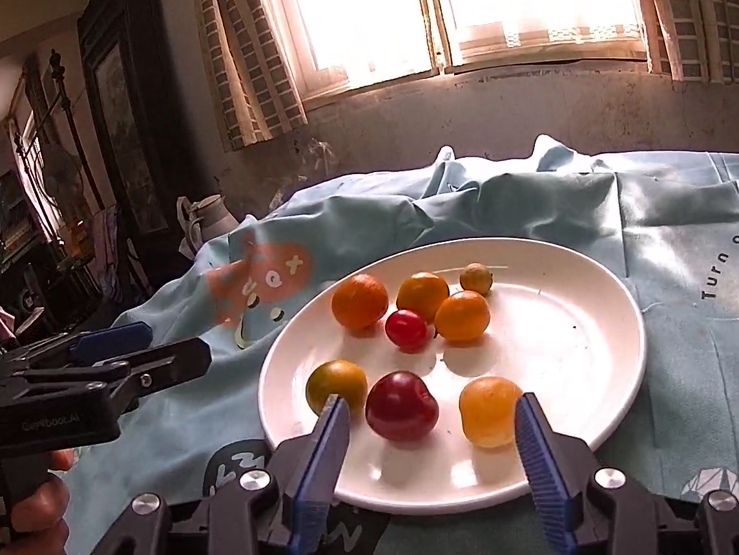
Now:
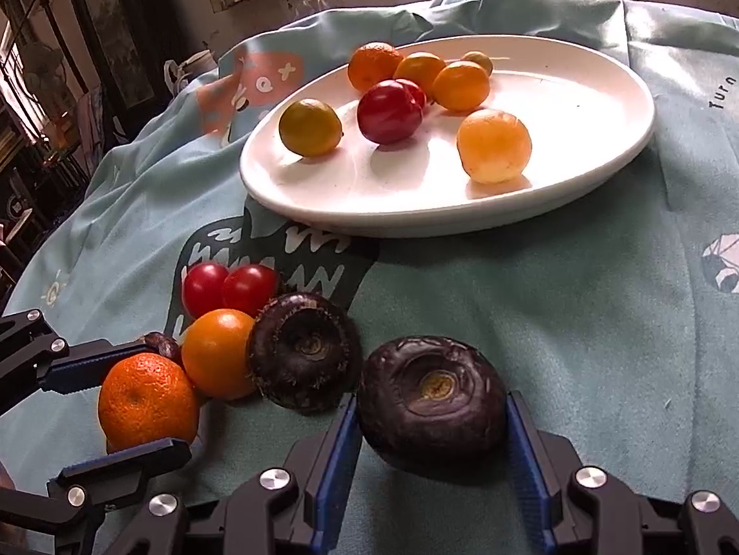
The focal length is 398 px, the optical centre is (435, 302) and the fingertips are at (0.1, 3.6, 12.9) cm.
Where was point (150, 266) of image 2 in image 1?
[178, 473]
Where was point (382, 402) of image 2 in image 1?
out of view
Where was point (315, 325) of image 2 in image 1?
out of view
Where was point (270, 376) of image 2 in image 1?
out of view
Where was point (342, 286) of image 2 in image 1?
[362, 544]
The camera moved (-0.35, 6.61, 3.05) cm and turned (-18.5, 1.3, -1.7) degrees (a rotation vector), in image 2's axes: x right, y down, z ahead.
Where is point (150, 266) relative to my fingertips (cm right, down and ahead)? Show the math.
Match in image 1: (178, 473)
Lens distortion: too large to triangulate
Depth by eye ≈ 21.7 cm
Right of the camera ≈ -19.2 cm
Down from the camera ≈ -2.4 cm
From the fingertips = (right, down, depth) − fingertips = (-19.2, -2.4, 21.7) − (0.1, 3.6, 12.9) = (-19.3, -6.0, 8.8) cm
Is that point where the fingertips would close? no
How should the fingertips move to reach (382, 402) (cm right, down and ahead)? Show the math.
Match in image 1: out of view, so can't triangulate
Depth by eye ≈ 11.0 cm
Right of the camera = (x − centre x) × depth ÷ focal length = (382 − 435) × 11.0 ÷ 398 = -1.5 cm
Down from the camera = (y − centre y) × depth ÷ focal length = (402 − 302) × 11.0 ÷ 398 = 2.8 cm
From the fingertips = (right, down, depth) − fingertips = (-1.5, 2.8, 11.0) − (0.1, 3.6, 12.9) = (-1.6, -0.8, -1.9) cm
Is that point where the fingertips would close? maybe
